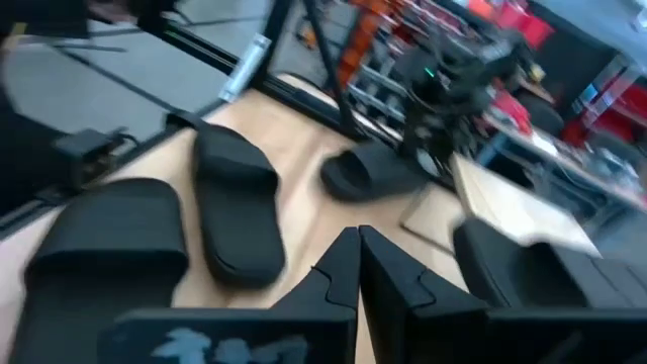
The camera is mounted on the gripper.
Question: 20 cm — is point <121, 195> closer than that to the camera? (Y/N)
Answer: N.

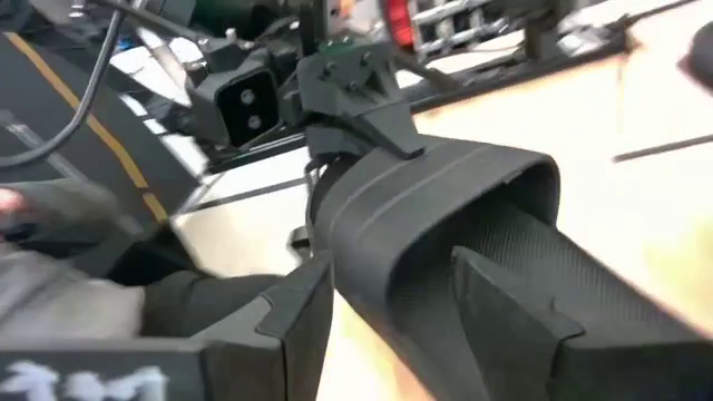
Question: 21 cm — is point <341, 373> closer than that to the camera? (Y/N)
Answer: N.

